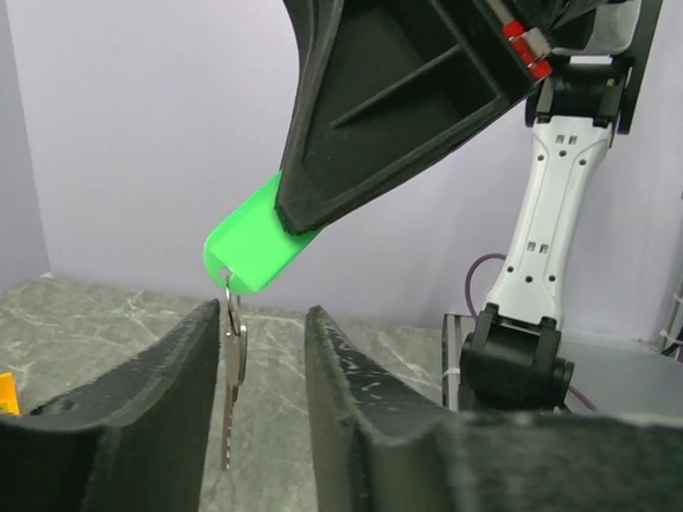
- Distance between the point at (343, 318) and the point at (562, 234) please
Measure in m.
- 0.385 m
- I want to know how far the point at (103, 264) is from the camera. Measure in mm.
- 870 mm
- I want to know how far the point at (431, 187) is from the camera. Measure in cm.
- 73.3 cm
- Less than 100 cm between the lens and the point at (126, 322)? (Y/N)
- Y
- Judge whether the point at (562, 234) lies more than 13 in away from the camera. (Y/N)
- Y
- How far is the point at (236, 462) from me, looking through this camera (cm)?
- 48.7 cm
